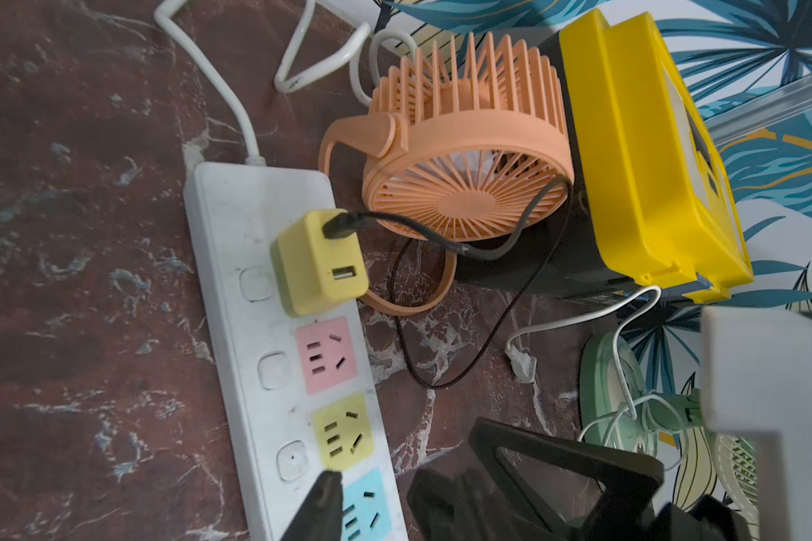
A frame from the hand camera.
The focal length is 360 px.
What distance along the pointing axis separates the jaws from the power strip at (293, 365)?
0.086m along the approach axis.

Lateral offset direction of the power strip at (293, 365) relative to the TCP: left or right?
Easy: left.

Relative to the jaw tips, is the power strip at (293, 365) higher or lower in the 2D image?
In the 2D image, the power strip at (293, 365) appears higher than the jaw tips.

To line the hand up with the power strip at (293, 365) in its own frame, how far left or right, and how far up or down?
You'd move 0.054m to the left and 0.033m down.

